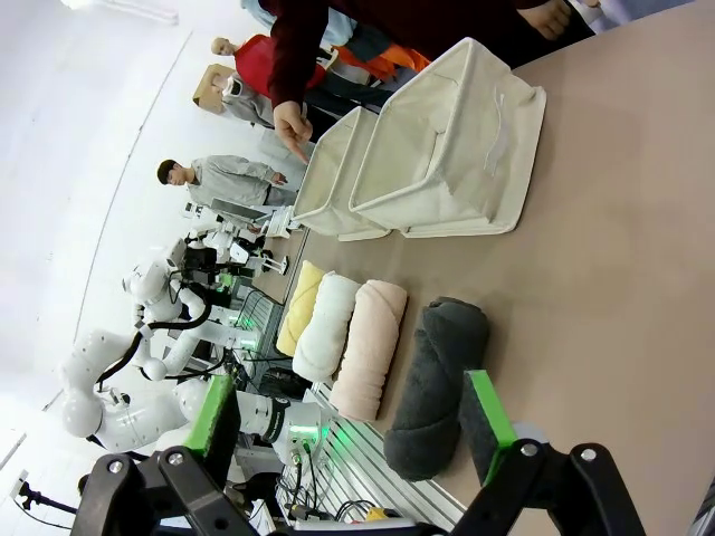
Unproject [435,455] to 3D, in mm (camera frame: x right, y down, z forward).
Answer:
(85, 198, 414)

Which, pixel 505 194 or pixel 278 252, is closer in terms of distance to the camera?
pixel 505 194

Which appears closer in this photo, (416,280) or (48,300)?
(416,280)

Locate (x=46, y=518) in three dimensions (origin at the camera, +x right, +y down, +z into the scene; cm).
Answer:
(-234.1, 182.4, 196.6)

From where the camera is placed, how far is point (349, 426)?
950 mm

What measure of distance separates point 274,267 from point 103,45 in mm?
3900

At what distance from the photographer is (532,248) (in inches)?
16.93

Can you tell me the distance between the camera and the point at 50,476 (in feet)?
8.075

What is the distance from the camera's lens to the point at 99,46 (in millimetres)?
3636

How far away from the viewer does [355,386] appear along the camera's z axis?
58.9cm

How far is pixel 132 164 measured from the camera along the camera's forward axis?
405.7cm

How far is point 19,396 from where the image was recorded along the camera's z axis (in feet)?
11.066

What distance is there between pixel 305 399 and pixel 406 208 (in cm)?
87.4

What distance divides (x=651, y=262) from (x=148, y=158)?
15.983ft

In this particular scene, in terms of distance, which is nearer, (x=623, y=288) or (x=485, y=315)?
(x=623, y=288)

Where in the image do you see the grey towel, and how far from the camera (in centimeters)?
(437, 385), 41.6 centimeters

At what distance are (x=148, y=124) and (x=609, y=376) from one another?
4976 mm

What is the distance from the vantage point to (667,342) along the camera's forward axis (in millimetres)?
254
